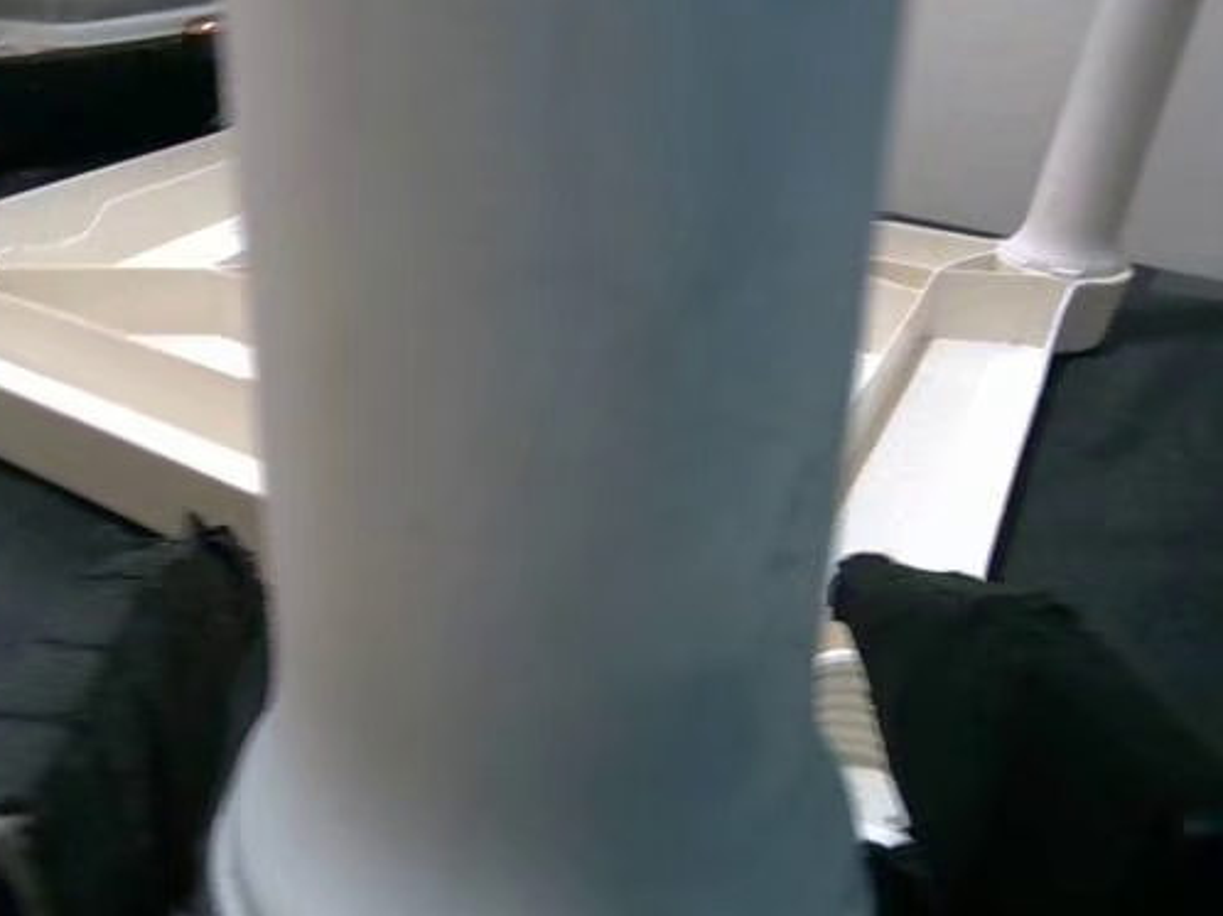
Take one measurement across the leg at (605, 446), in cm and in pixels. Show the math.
Actual span ~ 3.7 cm
Endpoints: (264, 446), (838, 446)
Span in the image = 838 - 264 = 574 px
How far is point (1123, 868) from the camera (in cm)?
6.4
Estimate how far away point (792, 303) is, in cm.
5.4
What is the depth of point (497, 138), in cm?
5.2
